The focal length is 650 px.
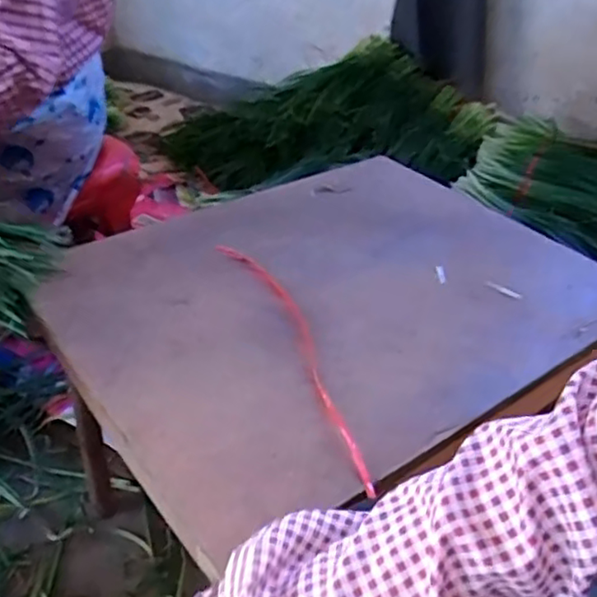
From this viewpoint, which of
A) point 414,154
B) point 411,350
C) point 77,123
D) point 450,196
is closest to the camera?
point 411,350

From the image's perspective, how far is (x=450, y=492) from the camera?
1.099 ft

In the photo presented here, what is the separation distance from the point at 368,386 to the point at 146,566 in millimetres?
485

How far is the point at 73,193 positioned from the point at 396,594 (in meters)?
0.92

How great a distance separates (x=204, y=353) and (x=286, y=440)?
0.14m

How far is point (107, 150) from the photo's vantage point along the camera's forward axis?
1205 millimetres

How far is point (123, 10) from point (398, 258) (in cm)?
187.1

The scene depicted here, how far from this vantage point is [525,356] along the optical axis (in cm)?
63.6

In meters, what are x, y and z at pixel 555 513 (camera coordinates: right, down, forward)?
(0.127, 0.106, 0.314)

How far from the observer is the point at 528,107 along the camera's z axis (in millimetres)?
1736

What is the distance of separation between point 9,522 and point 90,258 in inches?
17.27

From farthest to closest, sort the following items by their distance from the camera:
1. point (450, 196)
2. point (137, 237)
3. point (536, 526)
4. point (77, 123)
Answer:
point (77, 123) → point (450, 196) → point (137, 237) → point (536, 526)

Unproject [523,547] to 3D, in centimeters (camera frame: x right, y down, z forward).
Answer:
(11.1, 12.2, 31.3)

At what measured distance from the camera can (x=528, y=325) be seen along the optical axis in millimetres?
685

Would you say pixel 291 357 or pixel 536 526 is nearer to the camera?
pixel 536 526

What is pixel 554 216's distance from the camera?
131.4 cm

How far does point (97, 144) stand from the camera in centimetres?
109.5

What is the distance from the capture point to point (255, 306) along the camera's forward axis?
26.85 inches

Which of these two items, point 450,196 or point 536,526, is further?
point 450,196

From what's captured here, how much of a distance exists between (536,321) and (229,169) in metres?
1.13

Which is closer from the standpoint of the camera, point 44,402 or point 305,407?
point 305,407

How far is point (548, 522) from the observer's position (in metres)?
0.32

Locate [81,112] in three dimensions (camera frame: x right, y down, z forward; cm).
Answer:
(-33.4, -28.7, 101.3)
